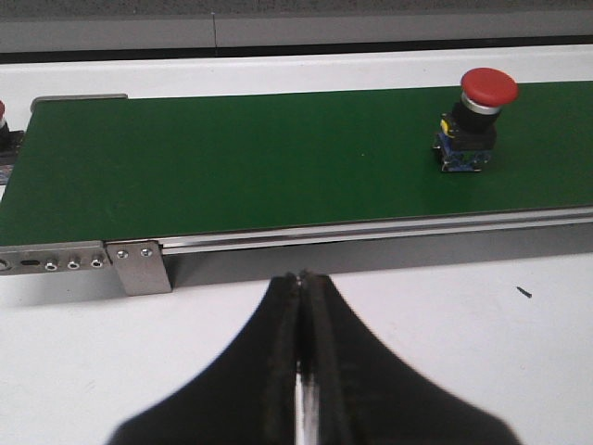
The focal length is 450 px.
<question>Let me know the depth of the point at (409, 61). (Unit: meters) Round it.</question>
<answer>approximately 0.58 m</answer>
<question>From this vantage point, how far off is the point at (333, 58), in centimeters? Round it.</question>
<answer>approximately 57 cm</answer>
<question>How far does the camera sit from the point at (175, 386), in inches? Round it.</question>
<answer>approximately 12 in</answer>
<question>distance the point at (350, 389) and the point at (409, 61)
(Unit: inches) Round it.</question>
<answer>approximately 22 in</answer>
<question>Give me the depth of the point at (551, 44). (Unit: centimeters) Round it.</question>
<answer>approximately 62 cm</answer>
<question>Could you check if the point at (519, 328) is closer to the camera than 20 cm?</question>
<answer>no</answer>
